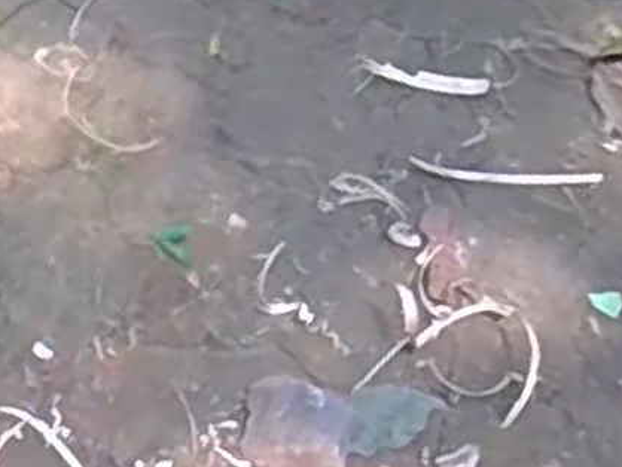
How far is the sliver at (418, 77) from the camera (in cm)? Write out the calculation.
Opposite edges: (360, 68), (491, 90)
True span ≈ 11.9 cm
Span in the image = √((491 - 360)² + (90 - 68)²) = 133 px
Focal length ≈ 1180 px
Distance from the camera = focal length · true span / span in the image = 1180 · 11.9 / 133 = 105.6 cm
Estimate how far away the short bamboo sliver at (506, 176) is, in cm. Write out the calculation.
Opposite edges: (411, 165), (603, 180)
True span ≈ 16.5 cm
Span in the image = √((603 - 411)² + (180 - 165)²) = 193 px
Distance from the camera = focal length · true span / span in the image = 1180 · 16.5 / 193 = 100.9 cm
